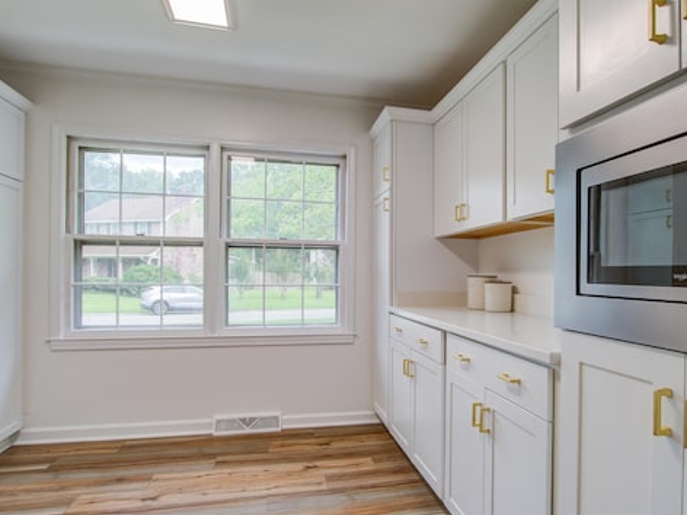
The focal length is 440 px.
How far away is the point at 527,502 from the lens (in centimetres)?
127

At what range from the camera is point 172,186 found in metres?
3.31

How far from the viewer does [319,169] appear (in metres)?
3.45

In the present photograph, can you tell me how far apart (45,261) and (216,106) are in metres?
1.52

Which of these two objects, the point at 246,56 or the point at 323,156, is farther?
the point at 323,156

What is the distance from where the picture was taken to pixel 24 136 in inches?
122

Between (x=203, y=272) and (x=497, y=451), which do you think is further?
(x=203, y=272)

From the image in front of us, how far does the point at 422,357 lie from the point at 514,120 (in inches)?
48.3

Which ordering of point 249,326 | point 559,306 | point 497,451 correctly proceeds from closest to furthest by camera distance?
point 559,306 → point 497,451 → point 249,326

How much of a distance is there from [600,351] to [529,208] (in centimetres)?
88

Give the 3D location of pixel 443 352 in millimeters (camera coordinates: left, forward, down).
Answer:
(-465, 1970, 443)

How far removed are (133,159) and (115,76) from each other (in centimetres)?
54

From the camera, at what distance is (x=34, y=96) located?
315 centimetres

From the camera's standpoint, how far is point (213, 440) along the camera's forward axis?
3.04 meters

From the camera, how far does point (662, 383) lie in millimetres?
820

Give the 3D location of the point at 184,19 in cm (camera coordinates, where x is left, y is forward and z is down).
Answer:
(80, 239, -121)

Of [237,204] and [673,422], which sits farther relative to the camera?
[237,204]

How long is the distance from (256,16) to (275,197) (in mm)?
1290

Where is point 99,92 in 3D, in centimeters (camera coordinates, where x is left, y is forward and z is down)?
(161, 318, -110)

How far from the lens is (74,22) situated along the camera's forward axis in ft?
8.38

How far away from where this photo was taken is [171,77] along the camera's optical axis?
10.4ft

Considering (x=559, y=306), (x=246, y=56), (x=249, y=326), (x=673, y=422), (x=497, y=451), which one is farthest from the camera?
(x=249, y=326)

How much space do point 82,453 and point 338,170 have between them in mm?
2543
